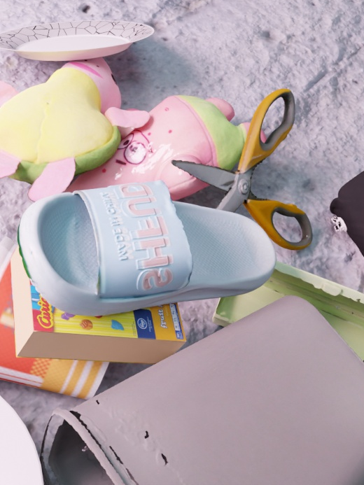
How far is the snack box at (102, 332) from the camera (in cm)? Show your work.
Opposite edges: (12, 301), (179, 311)
Physical span across the line of sight: about 13.4 cm
Span in the image = sqrt((179 - 12)^2 + (311 - 301)^2) = 167 px
Focal length: about 640 px
Distance from the camera = focal length * physical span / span in the image = 640 * 13.4 / 167 = 51.4 cm
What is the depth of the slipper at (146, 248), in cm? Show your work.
Opposite edges: (24, 267), (265, 233)
Physical span across the line of sight: about 19.5 cm
Span in the image = sqrt((265 - 24)^2 + (267 - 233)^2) = 243 px
Distance from the camera = focal length * physical span / span in the image = 640 * 19.5 / 243 = 51.4 cm
